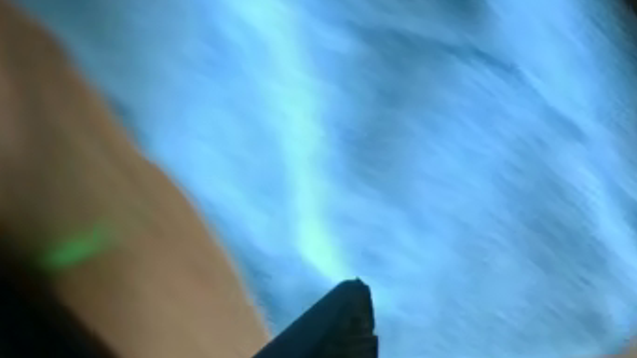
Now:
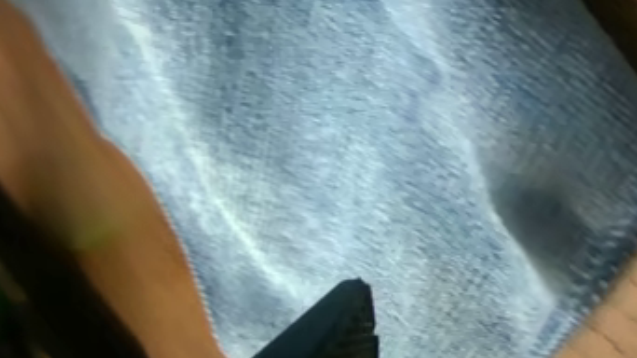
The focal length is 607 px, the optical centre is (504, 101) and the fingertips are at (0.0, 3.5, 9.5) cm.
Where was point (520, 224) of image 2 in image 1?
out of view
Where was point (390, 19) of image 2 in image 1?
[531, 86]
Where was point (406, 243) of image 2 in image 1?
[519, 257]
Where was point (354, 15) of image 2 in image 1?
[496, 80]
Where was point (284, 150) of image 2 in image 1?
[395, 176]
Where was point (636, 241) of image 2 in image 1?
out of view
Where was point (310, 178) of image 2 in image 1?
[419, 204]
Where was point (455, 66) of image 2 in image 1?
[608, 129]
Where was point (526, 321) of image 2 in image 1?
[624, 317]
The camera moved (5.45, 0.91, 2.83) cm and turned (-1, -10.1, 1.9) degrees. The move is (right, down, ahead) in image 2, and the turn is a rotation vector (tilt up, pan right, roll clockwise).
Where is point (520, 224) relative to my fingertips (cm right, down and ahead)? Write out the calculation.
Match in image 1: out of view, so can't triangulate
Depth by eye ≈ 10.7 cm
Right of the camera = (x - centre x) · depth / focal length = (520 - 504) · 10.7 / 607 = 0.3 cm
Down from the camera = (y - centre y) · depth / focal length = (224 - 101) · 10.7 / 607 = 2.2 cm
Offset = (right, down, depth) - fingertips = (0.3, 2.2, 10.7) - (0.0, 3.5, 9.5) = (0.3, -1.3, 1.2) cm
Between the fingers? no
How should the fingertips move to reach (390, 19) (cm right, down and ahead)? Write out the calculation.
Match in image 1: (531, 86)
Lens distortion: small
Without the rotation = (531, 86) rotated by (1, 10.1, -1.9) degrees = (640, 72)
Disparity in x = 640 - 390 = 250 px
Pixels from centre = 640 - 504 = 136 px
Depth = (focal length · move right - pixels from centre · move ahead) / disparity = (607 · 5.45 - 136 · 2.83) / 250 = (3308.15 - 384.88) / 250 = 2923.27 / 250 = 11.7 cm
Right of the camera = (x - centre x) · depth / focal length = (390 - 504) · 11.7 / 607 = -2.2 cm
Down from the camera = (y - centre y) · depth / focal length = (19 - 101) · 11.7 / 607 = -1.6 cm
Offset = (right, down, depth) - fingertips = (-2.2, -1.6, 11.7) - (0.0, 3.5, 9.5) = (-2.2, -5.1, 2.2) cm
Between the fingers? no
